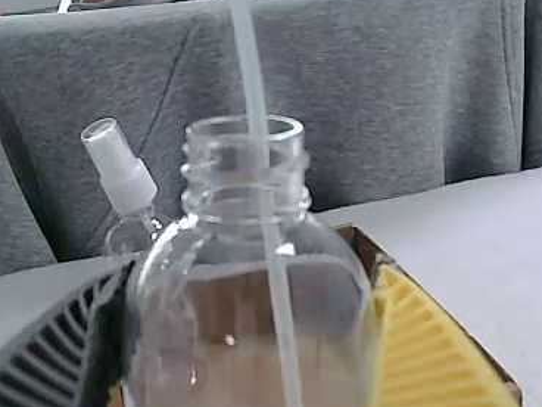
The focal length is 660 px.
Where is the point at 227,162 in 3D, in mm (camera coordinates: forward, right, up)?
(106, -7, 6)

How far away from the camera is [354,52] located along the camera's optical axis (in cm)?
46.8

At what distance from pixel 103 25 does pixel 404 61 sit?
0.215 m

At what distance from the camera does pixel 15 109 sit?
0.431 metres

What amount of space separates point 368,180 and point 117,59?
21.5cm

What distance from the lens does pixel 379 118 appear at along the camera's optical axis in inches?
19.55

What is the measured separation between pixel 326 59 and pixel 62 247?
0.772 ft

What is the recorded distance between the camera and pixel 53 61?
41.6cm

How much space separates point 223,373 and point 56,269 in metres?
0.398

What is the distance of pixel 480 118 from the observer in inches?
20.78

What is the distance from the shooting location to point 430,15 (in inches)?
18.79

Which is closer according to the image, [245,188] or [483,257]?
[245,188]

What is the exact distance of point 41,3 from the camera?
1757 millimetres

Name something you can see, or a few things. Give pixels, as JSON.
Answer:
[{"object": "clear open bottle", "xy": [248, 308]}]

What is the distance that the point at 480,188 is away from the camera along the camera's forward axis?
52.6 centimetres

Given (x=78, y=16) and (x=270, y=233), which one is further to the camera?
(x=78, y=16)

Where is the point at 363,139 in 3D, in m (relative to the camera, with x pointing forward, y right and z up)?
(0.502, 0.069, 0.048)

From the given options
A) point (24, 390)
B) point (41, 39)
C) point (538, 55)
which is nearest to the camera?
point (24, 390)
